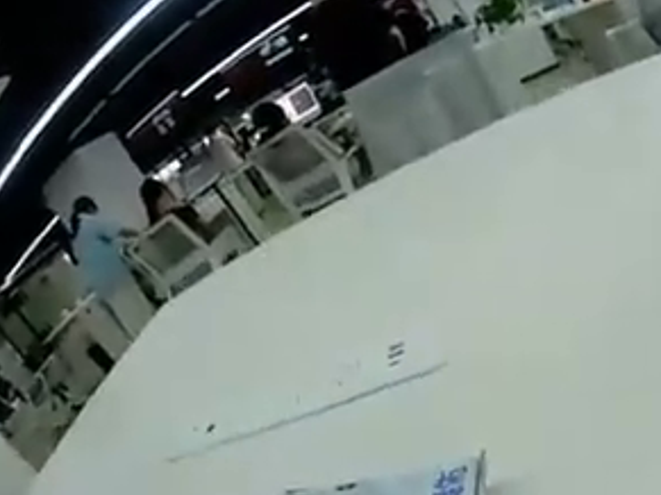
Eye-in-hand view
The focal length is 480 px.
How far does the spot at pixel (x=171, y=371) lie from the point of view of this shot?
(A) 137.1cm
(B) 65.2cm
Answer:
B
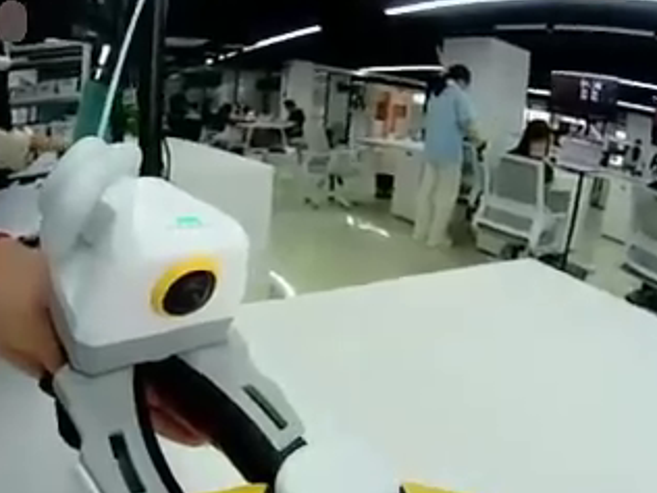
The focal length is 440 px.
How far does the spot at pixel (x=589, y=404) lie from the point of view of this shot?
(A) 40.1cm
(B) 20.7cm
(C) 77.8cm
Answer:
A
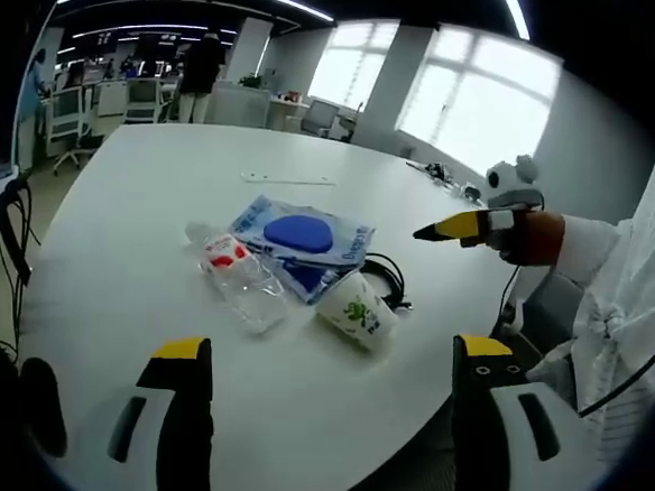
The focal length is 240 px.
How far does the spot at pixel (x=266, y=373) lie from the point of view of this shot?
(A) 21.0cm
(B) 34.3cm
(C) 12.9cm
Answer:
A
